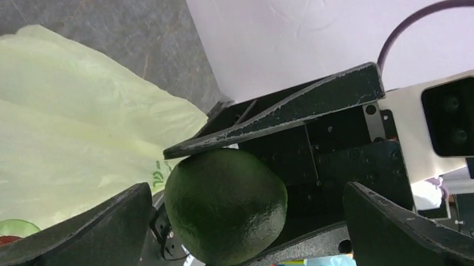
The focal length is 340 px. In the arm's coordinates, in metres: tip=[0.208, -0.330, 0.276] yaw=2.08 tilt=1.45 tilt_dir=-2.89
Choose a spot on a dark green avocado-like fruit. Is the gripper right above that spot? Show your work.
Dark green avocado-like fruit: at (225, 193)
Where the gripper would land: (246, 188)
Gap right in the picture ≈ -0.009 m
Gap up in the picture ≈ -0.004 m
Picture right, in the arm's axes = (cos(yaw), sin(yaw)) = (cos(2.08), sin(2.08)) = (-0.487, 0.873)
Picture up, in the arm's axes = (-sin(yaw), cos(yaw)) = (-0.873, -0.487)
Move = gap right × picture right + gap up × picture up = -0.009 × (-0.487, 0.873) + (-0.004) × (-0.873, -0.487) = (0.008, -0.006) m
New position = tip + move = (0.208, -0.330) + (0.008, -0.006) = (0.216, -0.336) m
Distance to move = √(0.008² + (-0.006)²) = 0.010 m
Lined up (within 0.02 m)? 0.010 < 0.02, so yes
